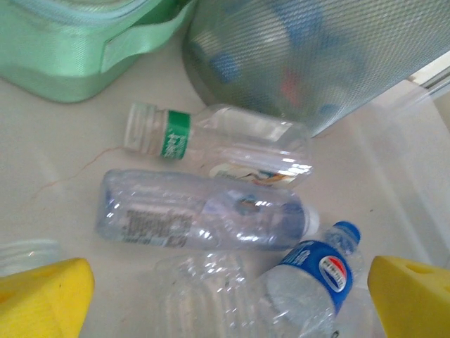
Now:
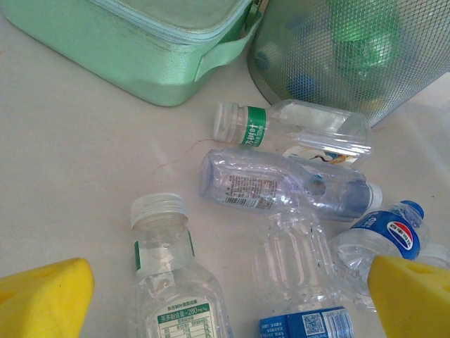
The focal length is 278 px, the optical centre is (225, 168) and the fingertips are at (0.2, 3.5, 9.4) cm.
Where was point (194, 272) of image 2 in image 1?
out of view
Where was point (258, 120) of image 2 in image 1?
[180, 128]
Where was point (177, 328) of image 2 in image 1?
out of view
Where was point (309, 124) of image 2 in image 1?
[243, 134]
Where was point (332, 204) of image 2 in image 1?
[261, 237]
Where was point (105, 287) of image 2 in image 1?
out of view
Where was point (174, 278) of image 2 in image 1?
out of view
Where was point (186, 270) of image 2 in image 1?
out of view
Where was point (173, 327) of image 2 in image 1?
out of view
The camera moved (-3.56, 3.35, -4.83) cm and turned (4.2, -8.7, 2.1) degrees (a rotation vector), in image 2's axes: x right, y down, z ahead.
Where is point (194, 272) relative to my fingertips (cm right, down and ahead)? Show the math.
Match in image 1: out of view, so can't triangulate
Depth: about 16.8 cm
Right of the camera = (x - centre x) * depth / focal length = (194 - 225) * 16.8 / 278 = -1.9 cm
Down from the camera = (y - centre y) * depth / focal length = (272 - 168) * 16.8 / 278 = 6.3 cm
Offset = (right, down, depth) - fingertips = (-1.9, 6.3, 16.8) - (0.2, 3.5, 9.4) = (-2.1, 2.8, 7.4) cm
If I closed now, would that point be between the fingertips? no
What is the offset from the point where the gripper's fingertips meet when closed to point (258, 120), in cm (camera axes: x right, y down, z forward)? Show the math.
Match in image 1: (180, 128)
Lens distortion: small
Corrected for the turn = (180, 128) rotated by (-4.2, 8.7, -2.1) degrees = (222, 150)
Parallax in x = 222 - 258 = -36 px
Pixels from centre = 222 - 225 = -3 px
Depth = (focal length * move right - pixels from centre * move ahead) / parallax = (278 * (-3.56) - (-3) * (-4.83)) / (-36) = (-989.68 - 14.49) / (-36) = -1004.17 / (-36) = 27.9 cm
Right of the camera = (x - centre x) * depth / focal length = (258 - 225) * 27.9 / 278 = 3.3 cm
Down from the camera = (y - centre y) * depth / focal length = (120 - 168) * 27.9 / 278 = -4.8 cm
Offset = (right, down, depth) - fingertips = (3.3, -4.8, 27.9) - (0.2, 3.5, 9.4) = (3.1, -8.3, 18.5) cm
If I closed now, would that point be between the fingertips? no
